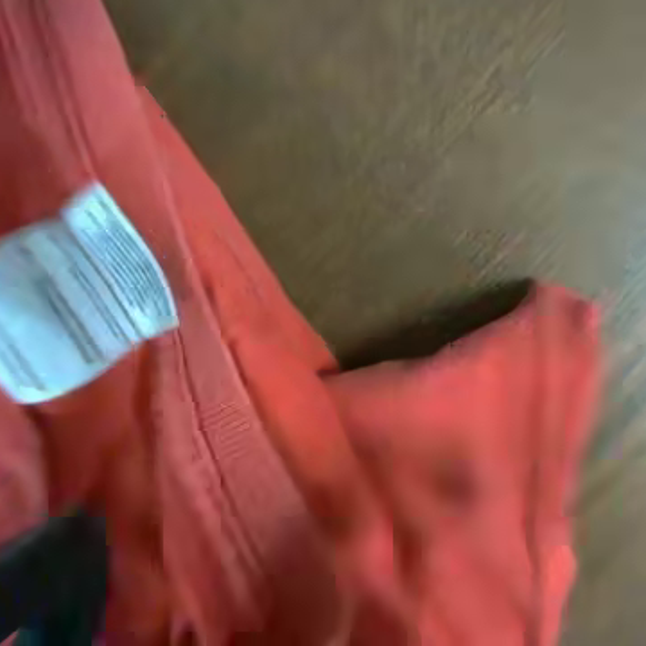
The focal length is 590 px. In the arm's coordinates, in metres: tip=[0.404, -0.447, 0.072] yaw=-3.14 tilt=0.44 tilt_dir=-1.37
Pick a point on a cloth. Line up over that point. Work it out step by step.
Cloth: pixel (327, 503)
Going straight down, the gripper lands at: (414, 438)
Gap right in the picture ≈ -0.022 m
Gap up in the picture ≈ -0.016 m
Picture right, in the arm's axes = (cos(yaw), sin(yaw)) = (cos(-3.14), sin(-3.14)) = (-1.000, -0.002)
Picture up, in the arm's axes = (-sin(yaw), cos(yaw)) = (0.002, -1.000)
Move = gap right × picture right + gap up × picture up = -0.022 × (-1.000, -0.002) + (-0.016) × (0.002, -1.000) = (0.022, 0.016) m
New position = tip + move = (0.404, -0.447) + (0.022, 0.016) = (0.426, -0.431) m
Distance to move = √(0.022² + 0.016²) = 0.027 m
Lined up to begin with (within 0.02 m)? 0.027 ≥ 0.02, so no
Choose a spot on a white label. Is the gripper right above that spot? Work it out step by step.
White label: pixel (56, 296)
Going straight down, the gripper lands at: (414, 438)
Gap right in the picture ≈ -0.079 m
Gap up in the picture ≈ 0.038 m
Picture right, in the arm's axes = (cos(yaw), sin(yaw)) = (cos(-3.14), sin(-3.14)) = (-1.000, -0.002)
Picture up, in the arm's axes = (-sin(yaw), cos(yaw)) = (0.002, -1.000)
Move = gap right × picture right + gap up × picture up = -0.079 × (-1.000, -0.002) + 0.038 × (0.002, -1.000) = (0.079, -0.038) m
New position = tip + move = (0.404, -0.447) + (0.079, -0.038) = (0.483, -0.485) m
Distance to move = √(0.079² + (-0.038)²) = 0.088 m
Lined up (within 0.02 m)? 0.088 ≥ 0.02, so no
